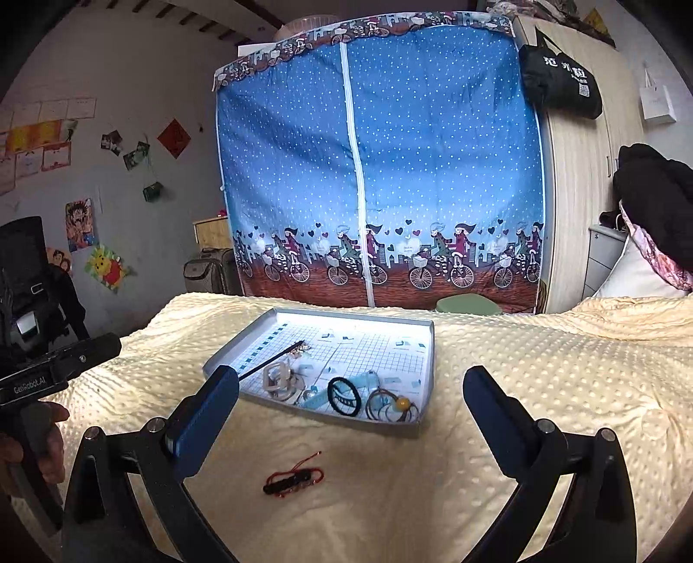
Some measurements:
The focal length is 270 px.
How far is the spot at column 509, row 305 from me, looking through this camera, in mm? About 1025 mm
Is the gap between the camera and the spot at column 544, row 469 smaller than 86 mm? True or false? True
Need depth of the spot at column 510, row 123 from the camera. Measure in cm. About 74.9 cm
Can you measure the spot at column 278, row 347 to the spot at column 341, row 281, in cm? About 74.6 cm
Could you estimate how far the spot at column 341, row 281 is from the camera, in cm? About 121.4 cm
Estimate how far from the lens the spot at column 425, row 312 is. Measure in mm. About 570 mm
